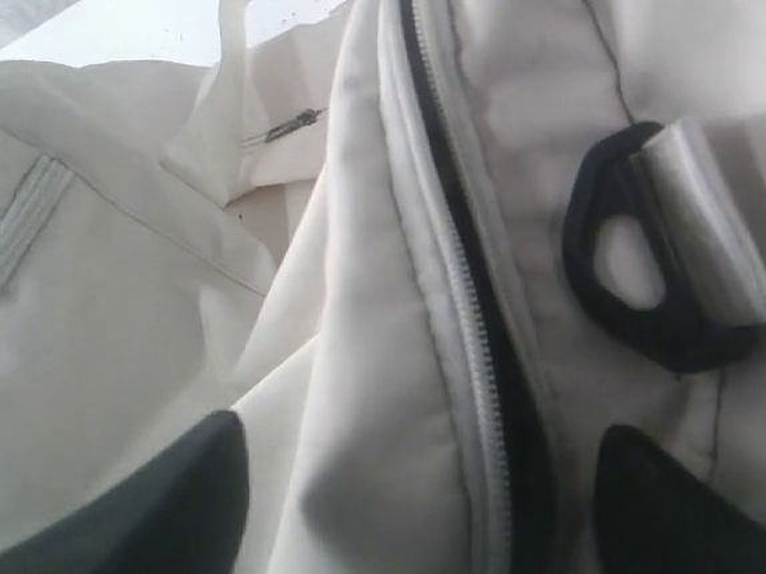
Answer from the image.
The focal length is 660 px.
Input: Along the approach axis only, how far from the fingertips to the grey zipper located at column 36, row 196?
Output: 178mm.
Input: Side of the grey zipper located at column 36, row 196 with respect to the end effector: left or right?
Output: Left.
